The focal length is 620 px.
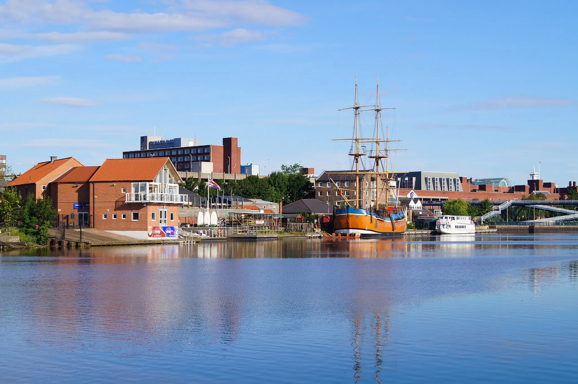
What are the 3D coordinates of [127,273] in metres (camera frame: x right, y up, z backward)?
(-10.37, -5.22, -39.97)

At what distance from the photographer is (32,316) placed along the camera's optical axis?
24.8m

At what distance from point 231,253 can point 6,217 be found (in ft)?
93.4

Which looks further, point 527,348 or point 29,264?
point 29,264

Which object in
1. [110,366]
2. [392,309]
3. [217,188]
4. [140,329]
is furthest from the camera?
[217,188]

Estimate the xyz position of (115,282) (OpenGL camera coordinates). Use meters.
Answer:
(-9.82, -5.15, -35.22)

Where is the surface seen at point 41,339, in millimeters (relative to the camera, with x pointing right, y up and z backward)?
(-8213, -4916, -20672)

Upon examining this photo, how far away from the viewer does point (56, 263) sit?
47.0m

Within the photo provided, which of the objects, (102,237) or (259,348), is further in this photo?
(102,237)

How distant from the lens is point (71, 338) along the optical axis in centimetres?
2088

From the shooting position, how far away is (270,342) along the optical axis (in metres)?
20.3

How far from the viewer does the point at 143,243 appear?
6788 cm

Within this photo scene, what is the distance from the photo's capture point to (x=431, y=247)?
7900cm

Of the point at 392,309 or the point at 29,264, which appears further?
the point at 29,264

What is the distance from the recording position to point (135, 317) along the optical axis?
2466 cm

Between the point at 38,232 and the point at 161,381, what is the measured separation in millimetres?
53959

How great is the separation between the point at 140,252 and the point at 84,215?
1811cm

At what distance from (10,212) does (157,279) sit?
4034 cm

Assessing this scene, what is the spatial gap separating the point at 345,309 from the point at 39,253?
3876cm

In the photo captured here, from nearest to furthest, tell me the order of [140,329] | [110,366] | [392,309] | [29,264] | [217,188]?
[110,366] < [140,329] < [392,309] < [29,264] < [217,188]

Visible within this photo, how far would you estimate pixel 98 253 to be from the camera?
5706 centimetres

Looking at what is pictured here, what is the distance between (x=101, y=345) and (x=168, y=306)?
7.49 meters

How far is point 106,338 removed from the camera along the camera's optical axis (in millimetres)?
20953
